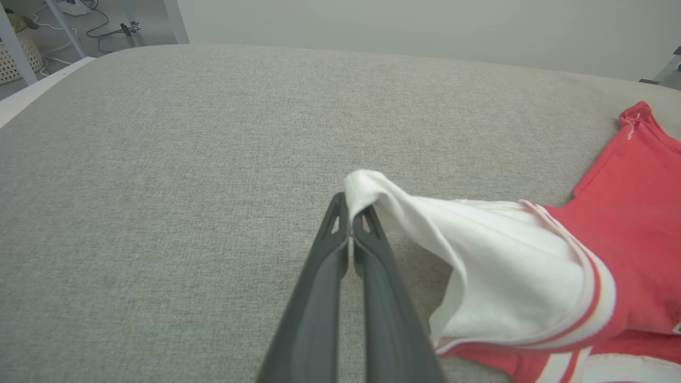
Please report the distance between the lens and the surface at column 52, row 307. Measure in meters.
The depth is 0.132m.
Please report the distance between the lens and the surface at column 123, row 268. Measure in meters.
The depth is 0.148m.
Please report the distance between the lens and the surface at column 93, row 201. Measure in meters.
The depth is 0.174m.
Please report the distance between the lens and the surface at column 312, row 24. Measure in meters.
The depth is 0.550m.
